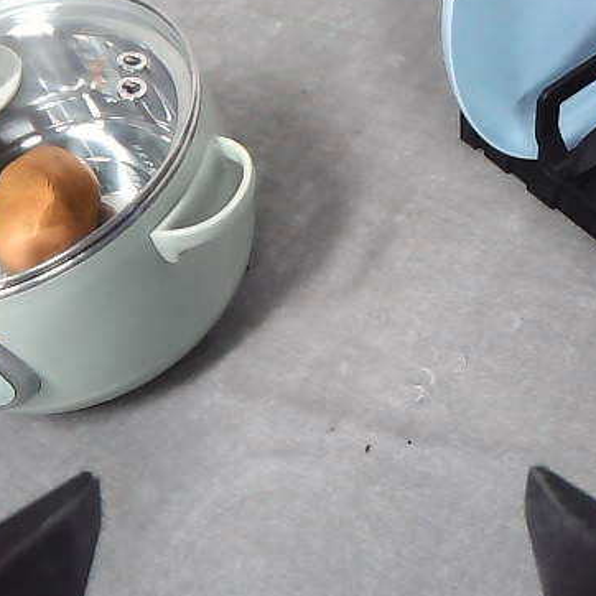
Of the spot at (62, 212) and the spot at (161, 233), the spot at (62, 212) is lower.
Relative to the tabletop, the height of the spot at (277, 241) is 0.0cm.
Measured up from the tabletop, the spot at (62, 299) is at 11.5cm.
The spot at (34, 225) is 9.4cm above the tabletop.
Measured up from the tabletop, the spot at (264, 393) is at 0.0cm.
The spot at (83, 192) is 7.9cm above the tabletop.
